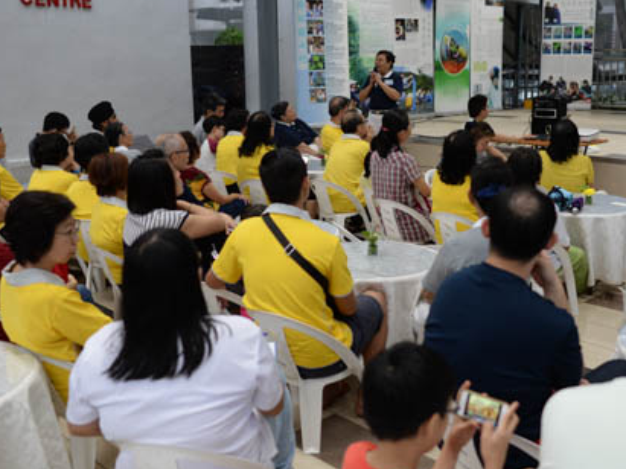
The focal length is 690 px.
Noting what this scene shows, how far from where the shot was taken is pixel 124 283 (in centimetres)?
182

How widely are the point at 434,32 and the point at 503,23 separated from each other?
7.95ft

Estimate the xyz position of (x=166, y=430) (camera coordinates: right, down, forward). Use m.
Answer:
(-0.37, 0.50, 1.78)

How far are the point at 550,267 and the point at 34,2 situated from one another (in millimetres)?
7885

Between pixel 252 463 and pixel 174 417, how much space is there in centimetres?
24

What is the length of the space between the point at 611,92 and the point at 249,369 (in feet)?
41.8

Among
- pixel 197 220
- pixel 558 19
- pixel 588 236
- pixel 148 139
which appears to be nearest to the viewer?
pixel 197 220

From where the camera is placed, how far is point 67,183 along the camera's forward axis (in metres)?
4.70

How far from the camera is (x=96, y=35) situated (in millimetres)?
8960

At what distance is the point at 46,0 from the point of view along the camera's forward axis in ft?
27.8

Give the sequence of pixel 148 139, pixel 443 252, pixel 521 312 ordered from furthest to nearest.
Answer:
pixel 148 139 > pixel 443 252 > pixel 521 312

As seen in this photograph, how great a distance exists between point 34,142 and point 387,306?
290 centimetres

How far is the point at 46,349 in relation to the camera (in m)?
2.52

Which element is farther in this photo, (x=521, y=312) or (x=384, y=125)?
(x=384, y=125)

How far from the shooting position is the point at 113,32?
9.08 m

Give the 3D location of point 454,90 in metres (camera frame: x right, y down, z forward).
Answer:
(2.45, -2.49, 11.76)

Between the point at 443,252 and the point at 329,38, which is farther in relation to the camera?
the point at 329,38

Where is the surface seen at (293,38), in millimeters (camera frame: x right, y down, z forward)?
(-273, -2733, 9599)

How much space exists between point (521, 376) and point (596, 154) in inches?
245

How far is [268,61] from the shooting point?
28.6 feet

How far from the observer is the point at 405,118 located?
5.03 meters

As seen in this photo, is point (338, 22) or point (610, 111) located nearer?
point (338, 22)

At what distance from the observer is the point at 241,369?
6.02 feet
